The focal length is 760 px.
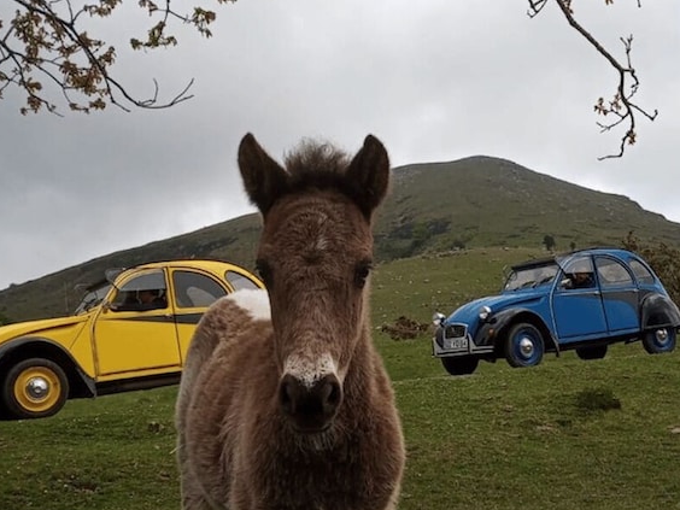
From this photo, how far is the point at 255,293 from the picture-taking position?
613cm

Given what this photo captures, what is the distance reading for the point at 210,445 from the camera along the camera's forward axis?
4372mm

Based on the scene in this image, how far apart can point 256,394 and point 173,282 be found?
11804 mm

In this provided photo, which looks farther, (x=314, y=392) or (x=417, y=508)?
(x=417, y=508)

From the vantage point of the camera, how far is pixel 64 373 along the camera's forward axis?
47.1ft

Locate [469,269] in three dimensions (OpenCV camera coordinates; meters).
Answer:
(8.71, 0.98, 50.46)

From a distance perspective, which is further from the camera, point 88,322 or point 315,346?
point 88,322

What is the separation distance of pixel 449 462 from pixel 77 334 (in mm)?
7412

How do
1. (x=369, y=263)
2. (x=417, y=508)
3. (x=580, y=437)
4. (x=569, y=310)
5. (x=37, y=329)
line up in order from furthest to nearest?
(x=569, y=310) → (x=37, y=329) → (x=580, y=437) → (x=417, y=508) → (x=369, y=263)

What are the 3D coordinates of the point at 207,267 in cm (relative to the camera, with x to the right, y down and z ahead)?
(-263, 25, 1550)

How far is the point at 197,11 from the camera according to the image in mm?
7063

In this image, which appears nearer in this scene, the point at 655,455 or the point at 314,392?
the point at 314,392

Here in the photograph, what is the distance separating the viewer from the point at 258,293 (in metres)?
6.14

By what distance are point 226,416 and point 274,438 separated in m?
0.97

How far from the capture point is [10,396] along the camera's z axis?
46.2 feet

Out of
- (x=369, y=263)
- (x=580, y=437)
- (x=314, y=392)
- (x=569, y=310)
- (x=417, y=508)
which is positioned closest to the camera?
(x=314, y=392)

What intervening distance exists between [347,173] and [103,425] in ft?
39.5

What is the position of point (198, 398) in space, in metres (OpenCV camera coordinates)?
(-0.90, 0.92, 4.94)

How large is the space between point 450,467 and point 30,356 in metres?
7.98

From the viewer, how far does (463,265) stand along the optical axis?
52174 millimetres

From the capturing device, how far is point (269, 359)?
12.5ft

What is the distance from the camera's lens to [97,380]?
14426 millimetres

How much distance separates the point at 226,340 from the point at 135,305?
1022 centimetres
